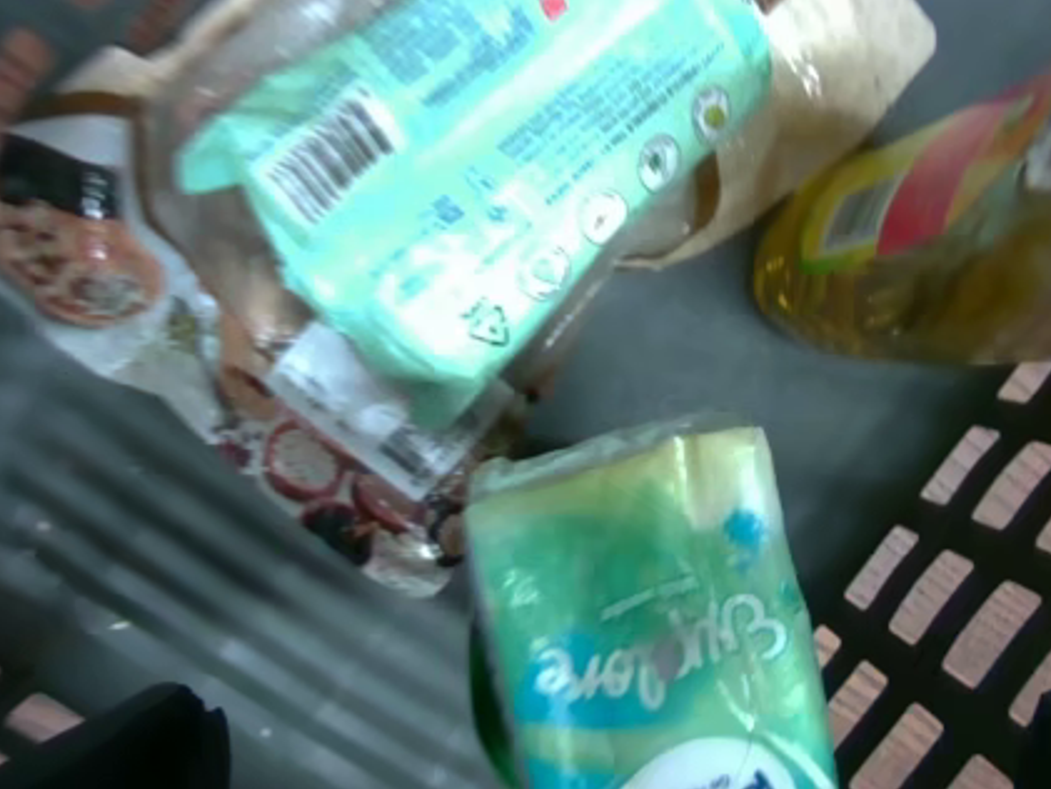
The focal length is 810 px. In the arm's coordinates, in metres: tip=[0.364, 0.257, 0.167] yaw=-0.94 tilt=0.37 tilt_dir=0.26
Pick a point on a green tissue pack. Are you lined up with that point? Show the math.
Green tissue pack: pixel (645, 655)
Going straight down, the gripper lands at: (560, 634)
Offset right in the image ≈ 0.013 m
Offset up in the image ≈ -0.004 m
Image right, in the arm's axes = (cos(yaw), sin(yaw)) = (cos(-0.94), sin(-0.94)) = (0.590, -0.808)
Image up, in the arm's axes = (-sin(yaw), cos(yaw)) = (0.808, 0.590)
Move = offset right × image right + offset up × image up = 0.013 × (0.590, -0.808) + (-0.004) × (0.808, 0.590) = (0.004, -0.013) m
Goal = tip + move = (0.364, 0.257) + (0.004, -0.013) = (0.368, 0.244) m
Distance to move = √(0.004² + (-0.013)²) = 0.014 m
Lined up (within 0.02 m)? 0.014 < 0.02, so yes
